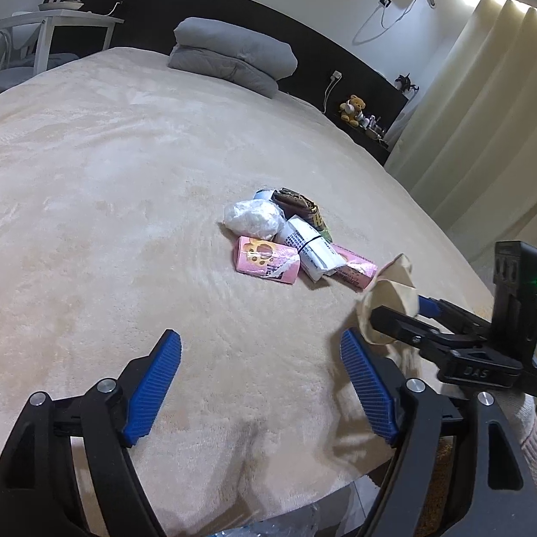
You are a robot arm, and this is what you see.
In camera-relative terms, what left/right, up/down and forward/back movement carries the teddy bear @ (352,109) to the position of the pink cookie box @ (257,258)? Answer: 72.1 cm to the left, 124.5 cm down, 150.7 cm back
Which direction, right or left, would a robot push the cream bed cover @ (72,237) to get it to the pink cookie box @ (257,258)? Answer: right
With respect to the picture, does the teddy bear @ (352,109) head down or up to reach the cream bed cover @ (72,237)? Answer: down
to bring the teddy bear @ (352,109) to the cream bed cover @ (72,237), closer to camera or farther from camera? Answer: closer
Would you say the pink cookie box @ (257,258) is wider than 2 cm? Return a boolean. Answer: true
